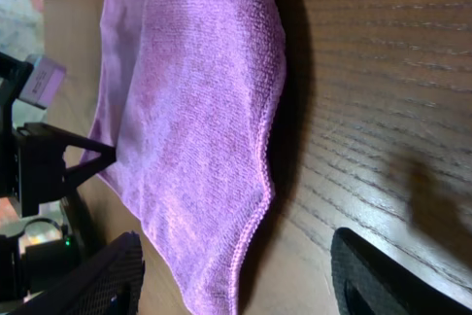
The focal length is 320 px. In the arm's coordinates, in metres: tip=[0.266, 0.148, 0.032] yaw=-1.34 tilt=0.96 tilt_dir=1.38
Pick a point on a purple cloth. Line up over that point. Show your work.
Purple cloth: pixel (193, 75)
Where the gripper would land: (328, 221)
Error right in the picture ≈ -0.093 m
Error up in the picture ≈ 0.064 m
Picture right, in the arm's axes = (cos(yaw), sin(yaw)) = (cos(-1.34), sin(-1.34)) = (0.229, -0.973)
Picture up, in the arm's axes = (-sin(yaw), cos(yaw)) = (0.973, 0.229)
Move = error right · picture right + error up · picture up = -0.093 · (0.229, -0.973) + 0.064 · (0.973, 0.229) = (0.041, 0.105) m
New position = tip + move = (0.266, 0.148) + (0.041, 0.105) = (0.307, 0.253) m
Length of the move = √(0.041² + 0.105²) = 0.113 m
Lined up to begin with (within 0.02 m)? 0.113 ≥ 0.02, so no
